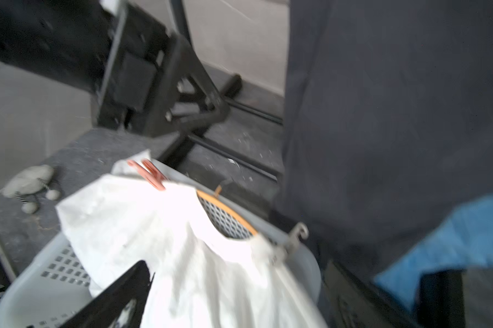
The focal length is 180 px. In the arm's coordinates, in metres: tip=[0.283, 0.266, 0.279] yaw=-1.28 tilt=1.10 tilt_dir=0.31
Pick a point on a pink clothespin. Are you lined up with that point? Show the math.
Pink clothespin: pixel (154, 176)
Spot straight below the gripper: (245, 292)
Offset right in the image ≈ -0.141 m
Offset up in the image ≈ 0.138 m
Image right, in the arm's axes = (cos(yaw), sin(yaw)) = (cos(-1.28), sin(-1.28)) = (0.287, -0.958)
Image up, in the arm's axes = (-sin(yaw), cos(yaw)) = (0.958, 0.287)
Move = offset right * image right + offset up * image up = -0.141 * (0.287, -0.958) + 0.138 * (0.958, 0.287) = (0.092, 0.175) m
New position = tip + move = (0.283, 0.266) + (0.092, 0.175) = (0.375, 0.441) m
Distance to move = sqrt(0.092^2 + 0.175^2) = 0.198 m
Lined up (within 0.02 m)? 0.198 >= 0.02, so no
